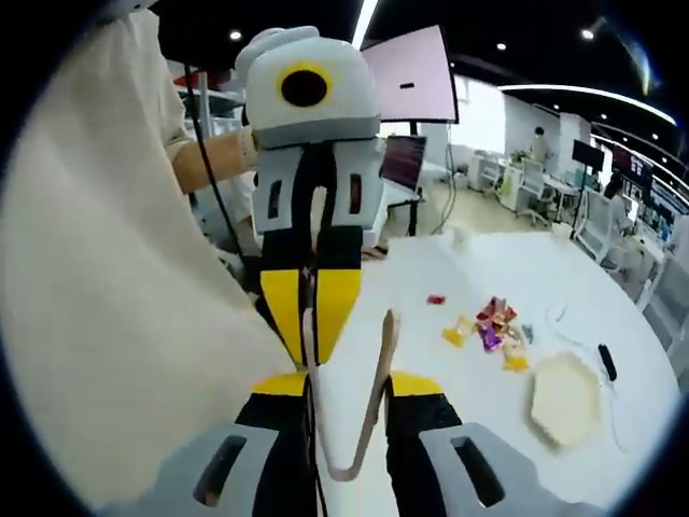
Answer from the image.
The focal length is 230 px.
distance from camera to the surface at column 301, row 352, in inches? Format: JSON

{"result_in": 4.0}

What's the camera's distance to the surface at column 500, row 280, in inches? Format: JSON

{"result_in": 21.6}

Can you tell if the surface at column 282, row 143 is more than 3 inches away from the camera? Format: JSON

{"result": true}

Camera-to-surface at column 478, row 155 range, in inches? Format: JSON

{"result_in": 145.8}

